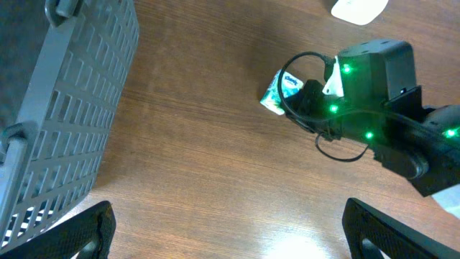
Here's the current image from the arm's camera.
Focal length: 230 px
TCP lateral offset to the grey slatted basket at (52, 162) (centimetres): left by 18.4
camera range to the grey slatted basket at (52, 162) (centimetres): 23.8
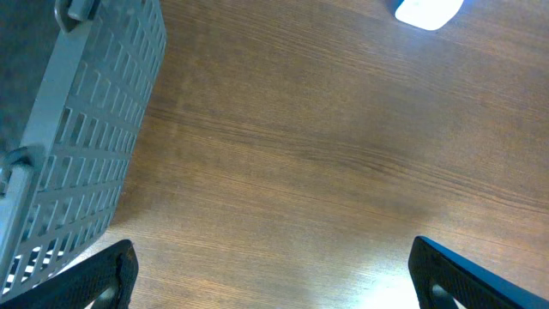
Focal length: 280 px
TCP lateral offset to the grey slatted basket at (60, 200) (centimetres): left by 18.5
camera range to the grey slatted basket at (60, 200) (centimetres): 23.8
